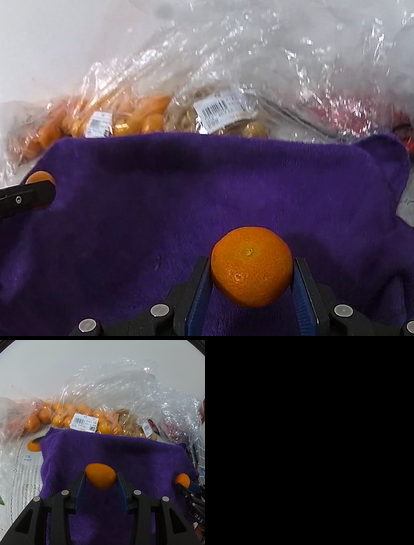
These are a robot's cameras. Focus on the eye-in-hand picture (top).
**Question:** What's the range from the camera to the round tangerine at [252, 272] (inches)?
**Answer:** 3.8 in

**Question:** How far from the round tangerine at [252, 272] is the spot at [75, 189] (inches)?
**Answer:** 8.1 in

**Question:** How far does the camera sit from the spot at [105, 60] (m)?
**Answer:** 0.307 m

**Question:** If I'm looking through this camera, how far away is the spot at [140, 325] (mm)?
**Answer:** 64 mm

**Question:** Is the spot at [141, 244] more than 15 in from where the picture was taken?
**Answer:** no

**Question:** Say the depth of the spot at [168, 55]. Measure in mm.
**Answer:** 282 mm

